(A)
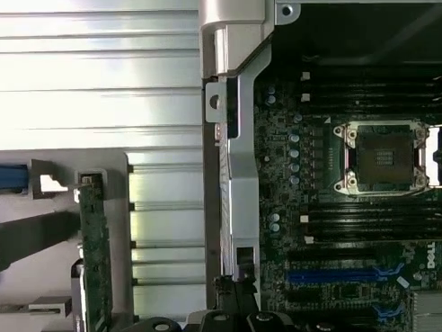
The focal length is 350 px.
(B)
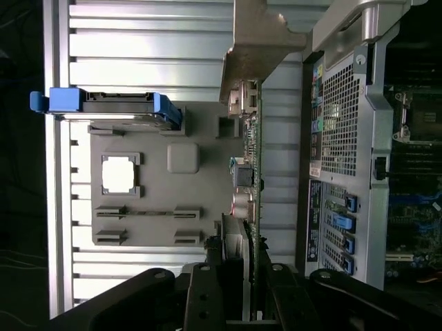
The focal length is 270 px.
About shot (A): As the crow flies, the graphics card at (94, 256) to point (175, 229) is 9 cm.
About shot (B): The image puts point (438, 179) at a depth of 38 cm.
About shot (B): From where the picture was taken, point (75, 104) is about 23 cm away.
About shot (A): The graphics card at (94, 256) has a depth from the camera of 30 cm.
